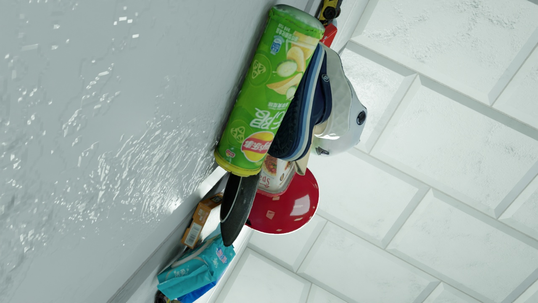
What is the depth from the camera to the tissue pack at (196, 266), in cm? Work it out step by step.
Opposite edges: (164, 296), (232, 245)
Real span parallel to the image plane ~ 14.0 cm
Span in pixels = sqrt((232 - 164)**2 + (296 - 245)**2) = 85 px
Focal length ~ 390 px
Depth = focal length * real span / span in pixels = 390 * 14.0 / 85 = 64.2 cm
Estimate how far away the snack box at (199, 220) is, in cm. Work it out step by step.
Opposite edges: (219, 192), (187, 247)
Real span parallel to the image plane ~ 11.4 cm
Span in pixels = sqrt((219 - 187)**2 + (247 - 192)**2) = 64 px
Depth = focal length * real span / span in pixels = 390 * 11.4 / 64 = 69.5 cm
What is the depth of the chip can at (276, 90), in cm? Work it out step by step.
Opposite edges: (301, 10), (227, 171)
Real span parallel to the image plane ~ 23.0 cm
Span in pixels = sqrt((301 - 227)**2 + (171 - 10)**2) = 177 px
Depth = focal length * real span / span in pixels = 390 * 23.0 / 177 = 50.7 cm
